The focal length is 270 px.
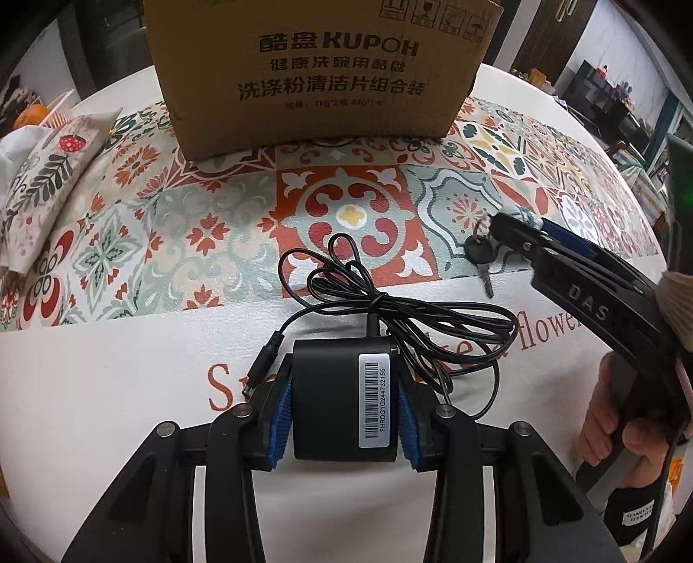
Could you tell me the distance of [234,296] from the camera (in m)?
0.136

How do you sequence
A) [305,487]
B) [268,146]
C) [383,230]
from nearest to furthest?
[305,487] < [383,230] < [268,146]

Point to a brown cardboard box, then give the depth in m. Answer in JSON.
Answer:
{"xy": [321, 69], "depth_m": 0.126}

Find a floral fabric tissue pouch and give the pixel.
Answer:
[39, 182]

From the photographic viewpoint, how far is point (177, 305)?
0.130 m

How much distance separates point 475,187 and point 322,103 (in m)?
0.139

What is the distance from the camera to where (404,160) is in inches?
7.50

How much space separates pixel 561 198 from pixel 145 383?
410 millimetres

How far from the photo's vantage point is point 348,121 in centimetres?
17.4

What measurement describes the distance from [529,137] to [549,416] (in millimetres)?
360

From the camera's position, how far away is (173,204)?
155mm

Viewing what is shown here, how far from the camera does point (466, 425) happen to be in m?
0.068

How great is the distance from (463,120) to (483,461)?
0.325 metres

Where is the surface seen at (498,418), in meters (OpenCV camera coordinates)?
(0.091, 0.073, 0.125)

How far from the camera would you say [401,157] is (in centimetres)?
19.1

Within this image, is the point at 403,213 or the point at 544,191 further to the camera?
the point at 544,191

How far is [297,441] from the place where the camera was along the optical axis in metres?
0.093

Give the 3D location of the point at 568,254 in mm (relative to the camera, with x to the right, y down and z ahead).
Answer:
(110, -20, 95)

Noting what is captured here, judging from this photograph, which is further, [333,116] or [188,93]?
[333,116]

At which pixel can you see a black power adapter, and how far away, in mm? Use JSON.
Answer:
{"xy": [342, 399], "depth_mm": 96}
